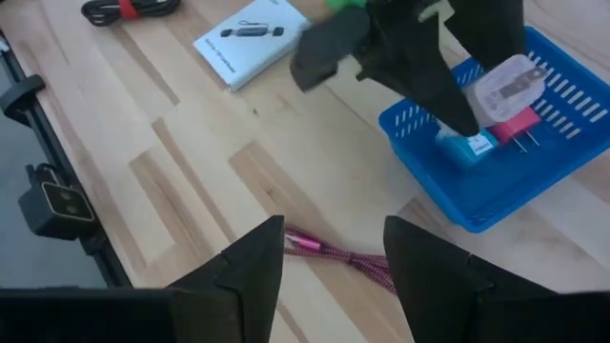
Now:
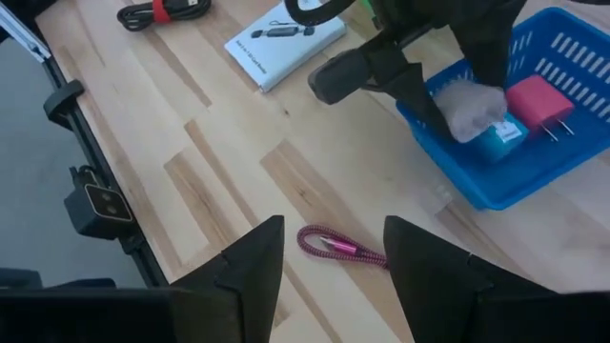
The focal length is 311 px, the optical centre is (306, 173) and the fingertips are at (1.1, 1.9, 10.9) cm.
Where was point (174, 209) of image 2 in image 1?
[139, 208]
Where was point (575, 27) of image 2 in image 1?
[545, 48]
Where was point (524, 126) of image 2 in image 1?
[495, 138]
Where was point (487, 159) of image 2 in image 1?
[457, 166]
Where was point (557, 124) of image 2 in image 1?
[525, 136]
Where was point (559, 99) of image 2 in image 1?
[529, 113]
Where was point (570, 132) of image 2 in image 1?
[536, 143]
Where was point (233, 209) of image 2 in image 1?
[200, 207]
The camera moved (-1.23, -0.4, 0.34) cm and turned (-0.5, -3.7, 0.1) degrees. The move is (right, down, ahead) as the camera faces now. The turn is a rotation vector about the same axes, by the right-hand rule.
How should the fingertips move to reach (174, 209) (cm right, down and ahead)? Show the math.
Same point in image 1: (139, 208)
Lens distortion: small
With the camera's turn undone = (139, 208) rotated by (0.5, 3.7, -0.1) degrees = (164, 204)
Shift in x = 164 − 174 = -10 px
Pixels from centre = 164 − 306 = -142 px
Depth = (focal length × move right − pixels from centre × move ahead) ÷ shift = (311 × (-1.23) − (-142) × 0.34) ÷ (-10) = (-382.53 − (-48.28)) ÷ (-10) = -334.25 ÷ (-10) = 33.4 cm
Right of the camera = (x − centre x) × depth ÷ focal length = (174 − 306) × 33.4 ÷ 311 = -14.2 cm
Down from the camera = (y − centre y) × depth ÷ focal length = (209 − 173) × 33.4 ÷ 311 = 3.9 cm
Offset = (right, down, depth) − fingertips = (-14.2, 3.9, 33.4) − (1.1, 1.9, 10.9) = (-15.3, 2.0, 22.5) cm
Between the fingers? no
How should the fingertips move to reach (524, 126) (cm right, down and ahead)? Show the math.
Same point in image 1: (495, 138)
Lens distortion: too large to triangulate
Estimated depth ≈ 25.7 cm
Right of the camera ≈ 18.2 cm
Down from the camera ≈ -4.0 cm
Offset = (right, down, depth) − fingertips = (18.2, -4.0, 25.7) − (1.1, 1.9, 10.9) = (17.1, -5.9, 14.8) cm
Between the fingers? no
